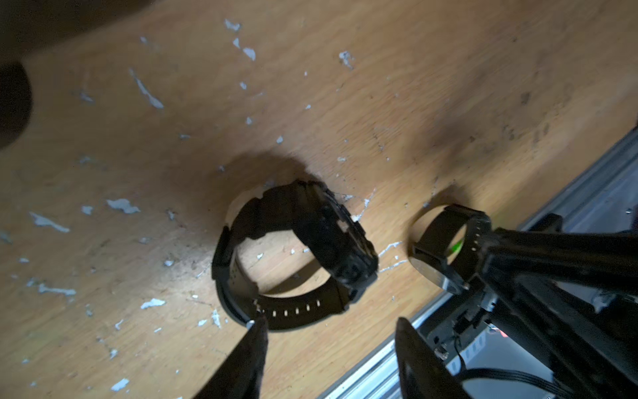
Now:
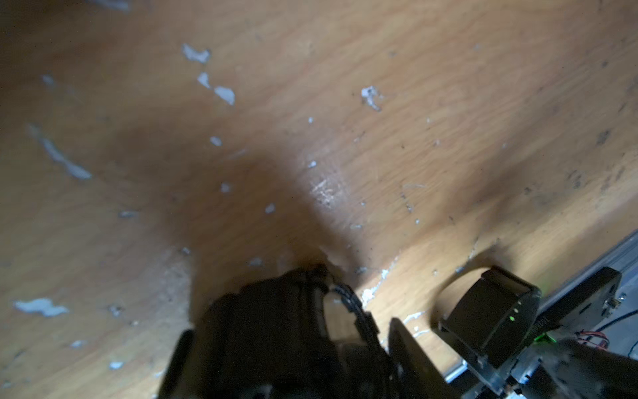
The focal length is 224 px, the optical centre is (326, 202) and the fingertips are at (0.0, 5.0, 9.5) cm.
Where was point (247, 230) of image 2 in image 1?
[264, 155]
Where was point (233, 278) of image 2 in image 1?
[254, 195]
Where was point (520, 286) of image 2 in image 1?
[472, 212]
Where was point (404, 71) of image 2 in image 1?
[368, 41]
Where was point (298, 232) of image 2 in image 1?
[300, 160]
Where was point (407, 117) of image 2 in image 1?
[373, 75]
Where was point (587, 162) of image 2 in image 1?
[516, 118]
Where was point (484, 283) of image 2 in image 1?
[446, 212]
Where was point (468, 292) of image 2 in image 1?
[434, 220]
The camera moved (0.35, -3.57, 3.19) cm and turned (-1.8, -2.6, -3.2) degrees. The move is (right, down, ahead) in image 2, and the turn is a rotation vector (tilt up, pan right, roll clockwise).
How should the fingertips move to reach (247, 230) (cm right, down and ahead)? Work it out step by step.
Match in image 1: (264, 155)
Lens distortion: small
Without the rotation = (264, 155) rotated by (1.8, 2.6, 3.2) degrees = (277, 145)
Shift in y = 145 - 230 = -85 px
Pixels from centre = 145 - 202 = -57 px
Depth = (focal length * move down - pixels from centre * move ahead) / shift = (224 * (-3.57) - (-57) * 3.19) / (-85) = (-799.68 - (-181.83)) / (-85) = -617.85 / (-85) = 7.3 cm
Right of the camera = (x - centre x) * depth / focal length = (247 - 326) * 7.3 / 224 = -2.6 cm
Down from the camera = (y - centre y) * depth / focal length = (230 - 202) * 7.3 / 224 = 0.9 cm
Offset = (right, down, depth) - fingertips = (-2.6, 0.9, 7.3) - (0.0, 5.0, 9.5) = (-2.6, -4.1, -2.2) cm
Between the fingers? no
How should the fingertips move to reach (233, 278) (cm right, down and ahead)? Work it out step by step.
Match in image 1: (254, 195)
Lens distortion: small
Without the rotation = (254, 195) rotated by (1.8, 2.6, 3.2) degrees = (266, 184)
Shift in y = 184 - 278 = -94 px
Pixels from centre = 184 - 202 = -18 px
Depth = (focal length * move down - pixels from centre * move ahead) / shift = (224 * (-3.57) - (-18) * 3.19) / (-94) = (-799.68 - (-57.42)) / (-94) = -742.26 / (-94) = 7.9 cm
Right of the camera: about -3.3 cm
Down from the camera: about 2.5 cm
Offset = (right, down, depth) - fingertips = (-3.3, 2.5, 7.9) - (0.0, 5.0, 9.5) = (-3.3, -2.5, -1.6) cm
Between the fingers? no
